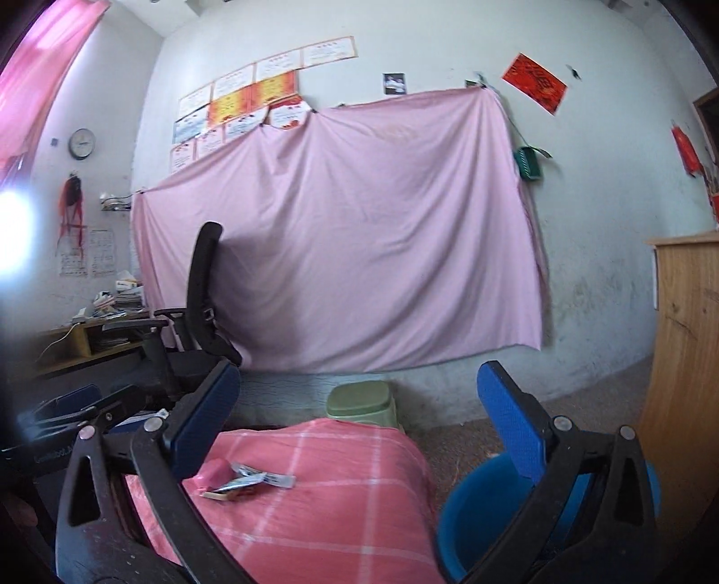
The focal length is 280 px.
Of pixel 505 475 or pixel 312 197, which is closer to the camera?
pixel 505 475

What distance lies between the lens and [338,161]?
104.7cm

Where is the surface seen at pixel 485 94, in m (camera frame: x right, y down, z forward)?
(0.581, -0.854, 0.899)

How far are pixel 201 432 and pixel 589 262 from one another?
1.42 meters

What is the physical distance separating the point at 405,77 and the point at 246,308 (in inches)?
50.82

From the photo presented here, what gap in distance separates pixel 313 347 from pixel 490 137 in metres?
1.14

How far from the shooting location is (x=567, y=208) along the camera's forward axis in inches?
36.49

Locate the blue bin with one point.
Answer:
(485, 507)

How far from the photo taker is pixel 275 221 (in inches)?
42.69

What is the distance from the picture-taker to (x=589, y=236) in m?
0.91

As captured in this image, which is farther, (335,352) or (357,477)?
(335,352)

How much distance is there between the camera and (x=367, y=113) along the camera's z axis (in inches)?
39.85

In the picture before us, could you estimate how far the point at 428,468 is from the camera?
1.174ft

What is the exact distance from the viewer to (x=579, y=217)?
3.010 ft

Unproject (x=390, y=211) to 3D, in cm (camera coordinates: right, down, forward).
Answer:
(13.8, -28.8, 103.3)

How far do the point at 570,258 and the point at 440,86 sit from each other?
97.3 centimetres

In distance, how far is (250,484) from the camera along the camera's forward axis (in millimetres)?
244
